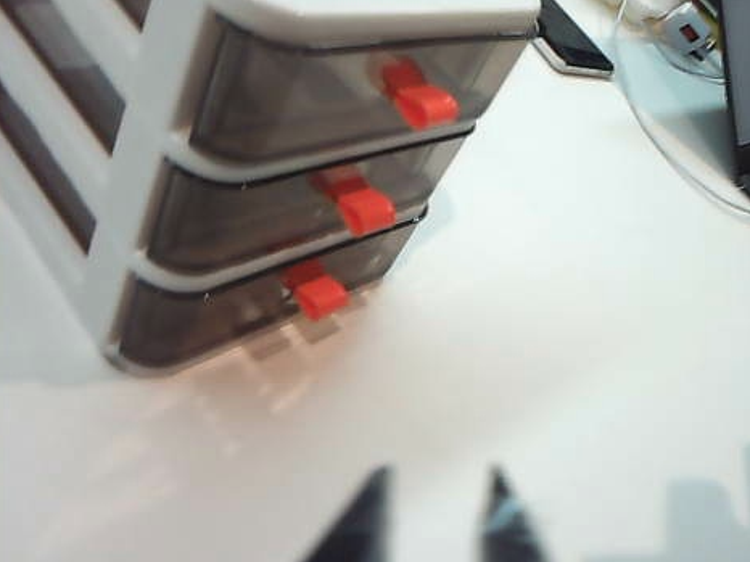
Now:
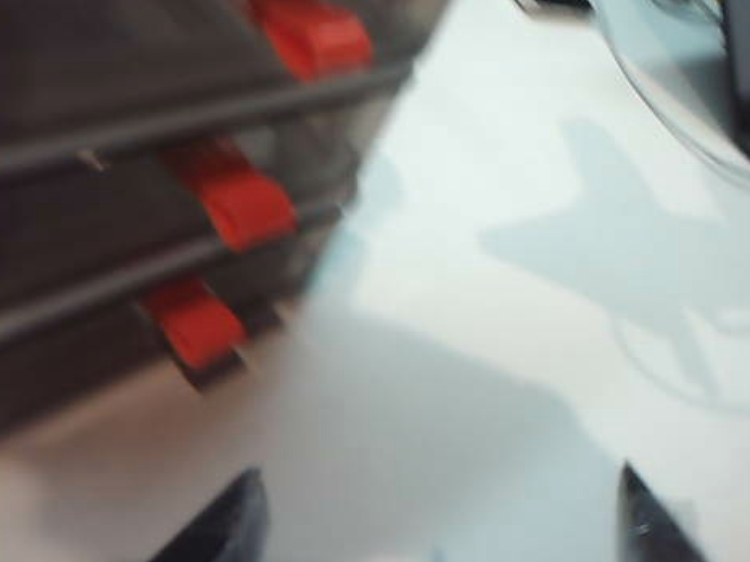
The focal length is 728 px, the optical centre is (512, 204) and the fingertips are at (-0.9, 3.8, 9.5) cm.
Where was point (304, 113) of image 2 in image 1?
[396, 153]
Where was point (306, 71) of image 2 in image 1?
[419, 124]
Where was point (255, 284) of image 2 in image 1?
[349, 274]
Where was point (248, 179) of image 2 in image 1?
[367, 191]
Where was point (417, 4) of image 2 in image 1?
[483, 82]
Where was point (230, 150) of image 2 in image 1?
[355, 173]
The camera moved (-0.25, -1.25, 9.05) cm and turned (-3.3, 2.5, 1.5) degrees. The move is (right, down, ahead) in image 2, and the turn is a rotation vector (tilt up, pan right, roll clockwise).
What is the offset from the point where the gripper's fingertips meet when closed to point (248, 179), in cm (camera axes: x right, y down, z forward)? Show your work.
In image 1: (367, 191)
Lens distortion: small
Without the rotation = (367, 191) rotated by (3.3, -2.5, -1.5) degrees = (332, 153)
Disparity in x = 332 - 248 = 84 px
Pixels from centre = 332 - 512 = -180 px
Depth = (focal length * move right - pixels from centre * move ahead) / disparity = (728 * (-0.25) - (-180) * 9.05) / 84 = (-182 - (-1629)) / 84 = 1447 / 84 = 17.2 cm
Right of the camera = (x - centre x) * depth / focal length = (248 - 512) * 17.2 / 728 = -6.2 cm
Down from the camera = (y - centre y) * depth / focal length = (179 - 204) * 17.2 / 728 = -0.6 cm
From the fingertips = (right, down, depth) - fingertips = (-6.2, -0.6, 17.2) - (-0.9, 3.8, 9.5) = (-5.3, -4.4, 7.7) cm
Between the fingers? no
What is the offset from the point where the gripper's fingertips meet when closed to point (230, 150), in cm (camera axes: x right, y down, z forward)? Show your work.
In image 1: (355, 173)
Lens distortion: small
Without the rotation = (355, 173) rotated by (3.3, -2.5, -1.5) degrees = (319, 135)
Disparity in x = 319 - 230 = 89 px
Pixels from centre = 319 - 512 = -193 px
Depth = (focal length * move right - pixels from centre * move ahead) / disparity = (728 * (-0.25) - (-193) * 9.05) / 89 = (-182 - (-1746.65)) / 89 = 1564.65 / 89 = 17.6 cm
Right of the camera = (x - centre x) * depth / focal length = (230 - 512) * 17.6 / 728 = -6.8 cm
Down from the camera = (y - centre y) * depth / focal length = (150 - 204) * 17.6 / 728 = -1.3 cm
From the fingertips = (right, down, depth) - fingertips = (-6.8, -1.3, 17.6) - (-0.9, 3.8, 9.5) = (-5.9, -5.1, 8.1) cm
Between the fingers? no
